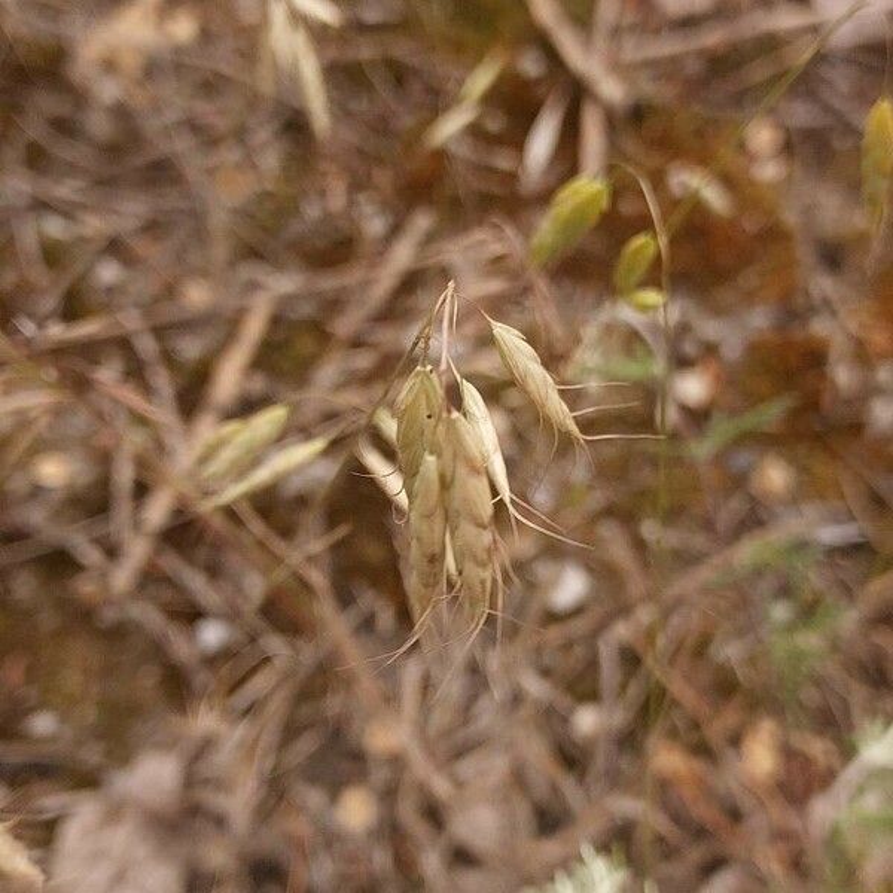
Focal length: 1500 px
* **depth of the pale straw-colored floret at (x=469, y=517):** 0.141 meters
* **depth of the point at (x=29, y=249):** 0.214 meters
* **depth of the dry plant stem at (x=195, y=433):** 0.209 meters
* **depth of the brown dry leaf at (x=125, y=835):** 0.192 meters
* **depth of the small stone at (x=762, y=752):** 0.203 meters
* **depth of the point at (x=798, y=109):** 0.231 meters
